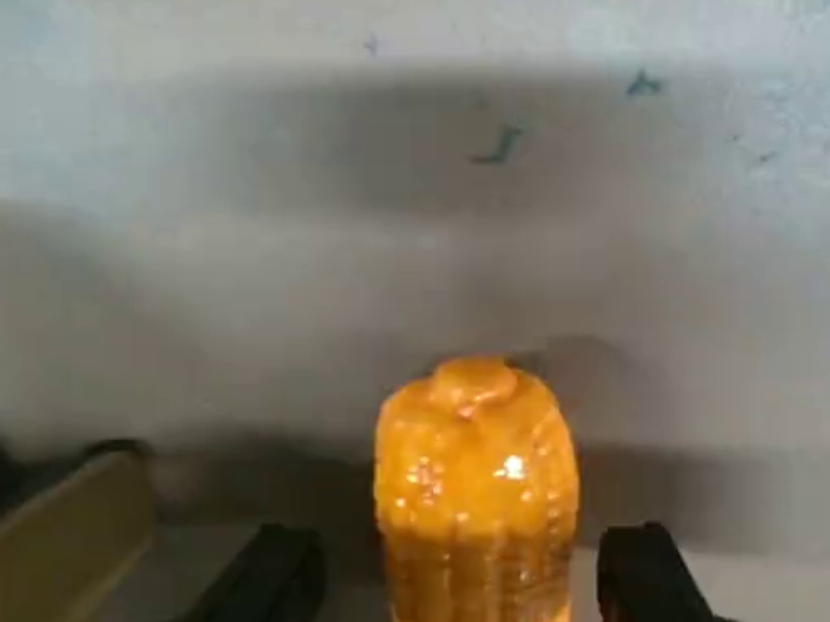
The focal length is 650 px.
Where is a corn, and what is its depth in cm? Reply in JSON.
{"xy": [476, 530], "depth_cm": 12.9}
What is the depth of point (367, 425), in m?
0.176
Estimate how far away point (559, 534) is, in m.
0.138
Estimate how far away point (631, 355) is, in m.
0.160
